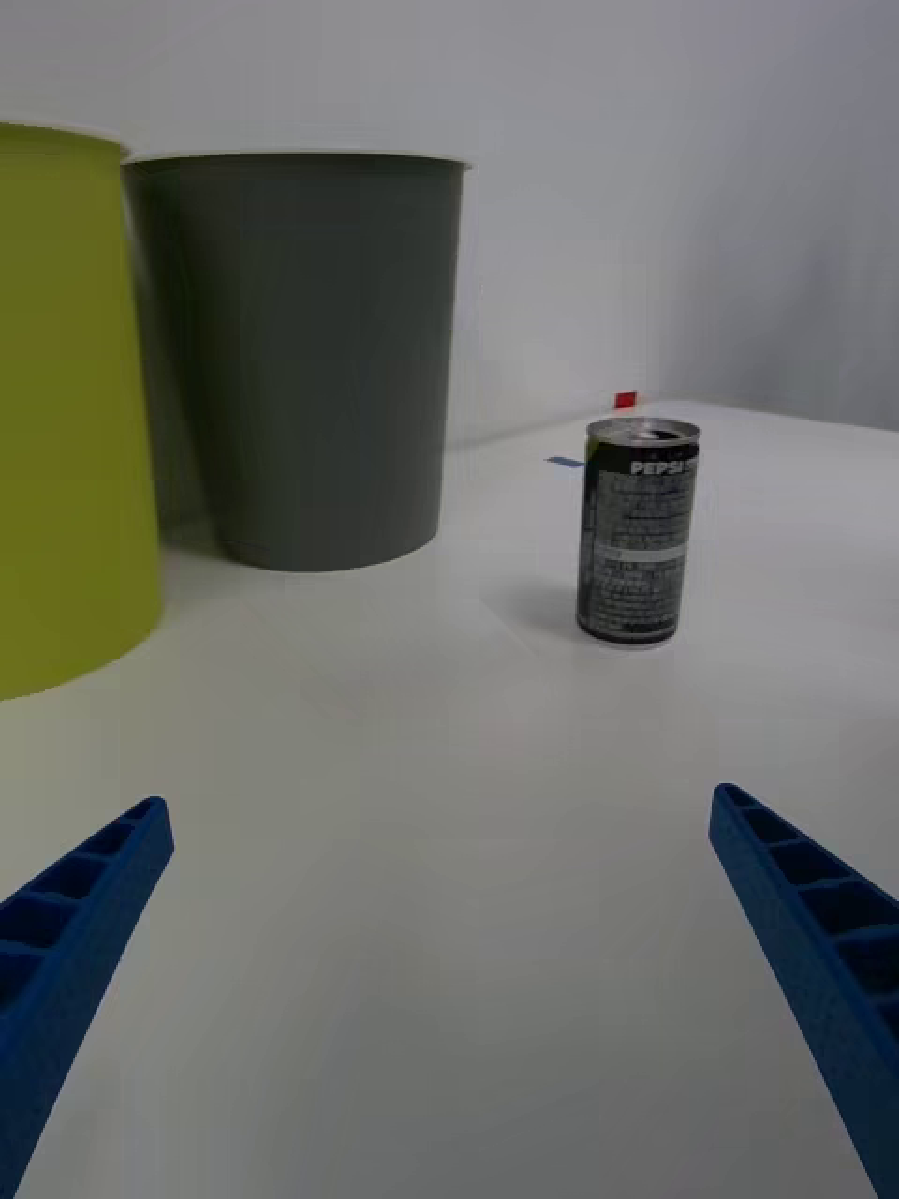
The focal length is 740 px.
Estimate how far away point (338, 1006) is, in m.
0.196
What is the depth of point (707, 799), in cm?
26.6
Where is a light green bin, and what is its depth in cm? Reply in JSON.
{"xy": [57, 403], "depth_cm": 30.4}
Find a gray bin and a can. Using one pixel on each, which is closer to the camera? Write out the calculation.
Gray bin: pixel (309, 356), depth ≈ 39.7 cm
Can: pixel (637, 531), depth ≈ 33.6 cm
Depths: 33.6 < 39.7
Closer: can
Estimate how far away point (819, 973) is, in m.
0.108
